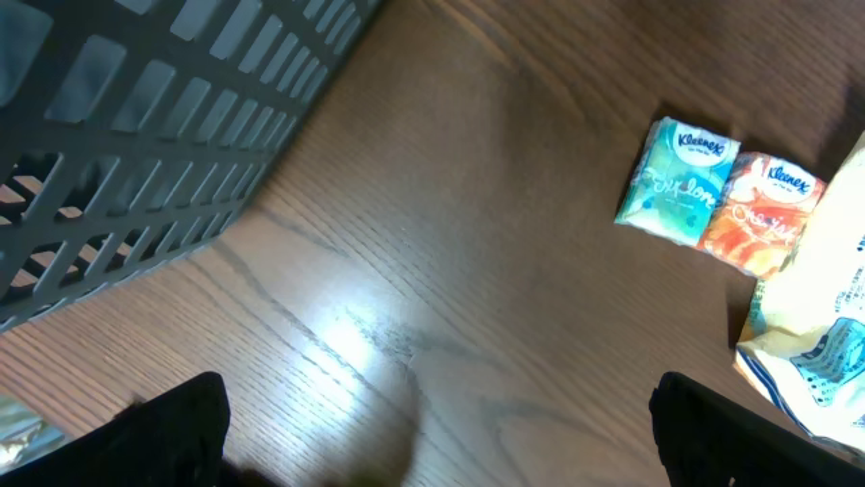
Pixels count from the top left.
<question>quick check: the teal packet at (689, 156) left or right of the tool tip</question>
<answer>Right</answer>
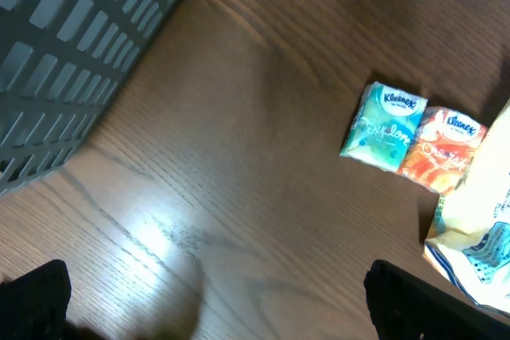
<question>quick check: the teal packet at (392, 109) left or right of the tool tip</question>
<answer>Right</answer>
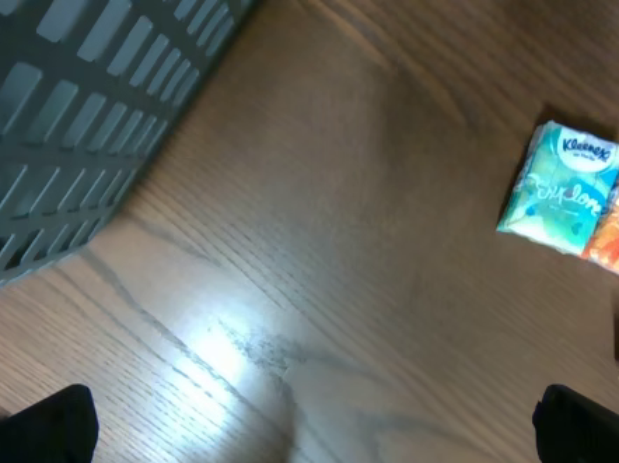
<question>quick check: the teal packet at (574, 161) left or right of the tool tip</question>
<answer>Right</answer>
